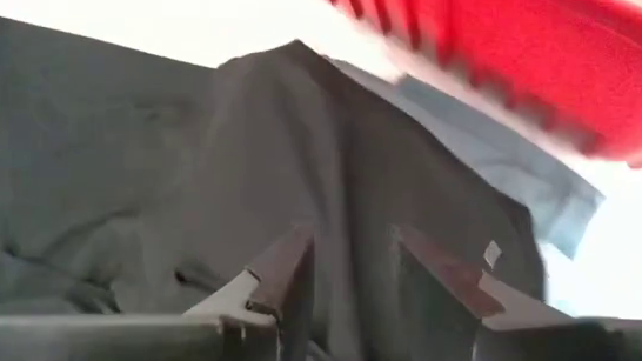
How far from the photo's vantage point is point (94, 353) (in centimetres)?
3.5

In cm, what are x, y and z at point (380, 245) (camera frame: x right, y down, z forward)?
(4.1, 4.4, 26.4)

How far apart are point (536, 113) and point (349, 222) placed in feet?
0.542

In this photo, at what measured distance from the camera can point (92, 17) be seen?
49.4cm

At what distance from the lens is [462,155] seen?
1.047 ft

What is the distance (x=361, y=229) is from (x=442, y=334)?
0.639 ft

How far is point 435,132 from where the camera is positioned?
1.072 ft

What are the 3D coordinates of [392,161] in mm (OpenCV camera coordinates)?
(51, -14, 279)

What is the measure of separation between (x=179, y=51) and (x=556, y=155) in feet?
1.317

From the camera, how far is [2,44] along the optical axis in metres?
0.420

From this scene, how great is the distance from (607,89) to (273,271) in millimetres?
211

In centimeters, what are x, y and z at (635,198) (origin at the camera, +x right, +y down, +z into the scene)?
(23.8, 1.3, 29.0)

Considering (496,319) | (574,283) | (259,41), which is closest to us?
(496,319)

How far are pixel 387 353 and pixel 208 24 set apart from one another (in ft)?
1.274

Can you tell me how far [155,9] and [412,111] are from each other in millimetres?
345

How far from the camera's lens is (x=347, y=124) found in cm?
28.5

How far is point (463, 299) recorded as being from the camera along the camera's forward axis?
0.065 meters

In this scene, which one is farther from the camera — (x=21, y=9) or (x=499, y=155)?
(x=21, y=9)

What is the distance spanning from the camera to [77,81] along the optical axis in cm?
40.4

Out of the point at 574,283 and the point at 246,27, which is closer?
the point at 574,283

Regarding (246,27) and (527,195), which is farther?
(246,27)

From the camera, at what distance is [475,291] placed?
0.068 meters

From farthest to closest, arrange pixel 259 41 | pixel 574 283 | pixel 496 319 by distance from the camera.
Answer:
pixel 259 41 > pixel 574 283 > pixel 496 319
